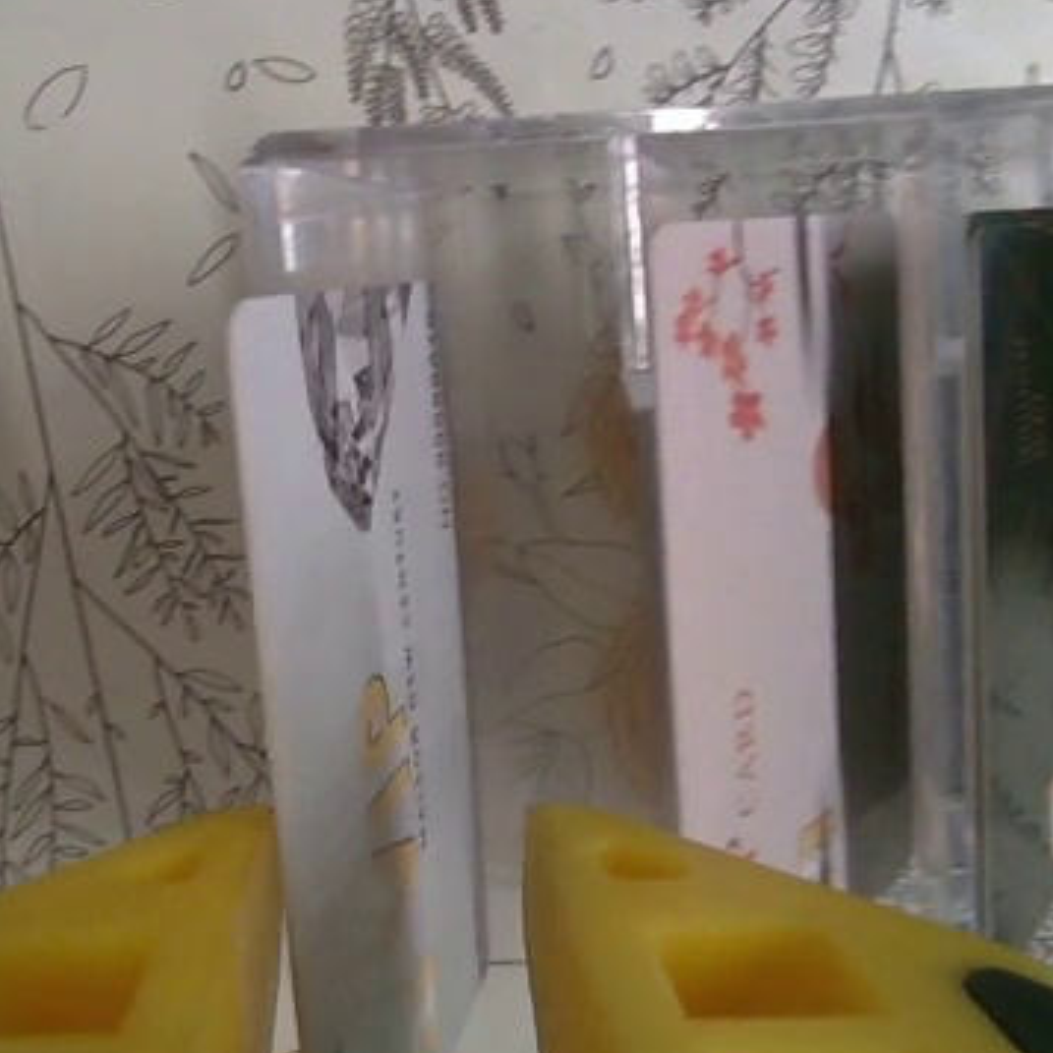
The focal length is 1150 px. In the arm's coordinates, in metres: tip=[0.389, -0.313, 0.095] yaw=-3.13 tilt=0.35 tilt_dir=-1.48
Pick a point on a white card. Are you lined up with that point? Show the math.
White card: at (343, 614)
Going straight down, the gripper lands at: (403, 854)
Error right in the picture ≈ -0.005 m
Error up in the picture ≈ 0.021 m
Picture right, in the arm's axes = (cos(yaw), sin(yaw)) = (cos(-3.13), sin(-3.13)) = (-1.000, -0.012)
Picture up, in the arm's axes = (-sin(yaw), cos(yaw)) = (0.012, -1.000)
Move = error right × picture right + error up × picture up = -0.005 × (-1.000, -0.012) + 0.021 × (0.012, -1.000) = (0.005, -0.021) m
Target = tip + move = (0.389, -0.313) + (0.005, -0.021) = (0.394, -0.334) m
Length of the move = √(0.005² + (-0.021)²) = 0.022 m
Lined up (within 0.02 m)? 0.022 ≥ 0.02, so no
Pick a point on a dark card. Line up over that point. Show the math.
Dark card: at (1033, 494)
Going straight down, the gripper lands at: (403, 854)
Error right in the picture ≈ 0.071 m
Error up in the picture ≈ 0.023 m
Picture right, in the arm's axes = (cos(yaw), sin(yaw)) = (cos(-3.13), sin(-3.13)) = (-1.000, -0.012)
Picture up, in the arm's axes = (-sin(yaw), cos(yaw)) = (0.012, -1.000)
Move = error right × picture right + error up × picture up = 0.071 × (-1.000, -0.012) + 0.023 × (0.012, -1.000) = (-0.071, -0.024) m
Target = tip + move = (0.389, -0.313) + (-0.071, -0.024) = (0.318, -0.337) m
Length of the move = √((-0.071)² + (-0.024)²) = 0.075 m
Lined up already (within 0.02 m)? 0.075 ≥ 0.02, so no
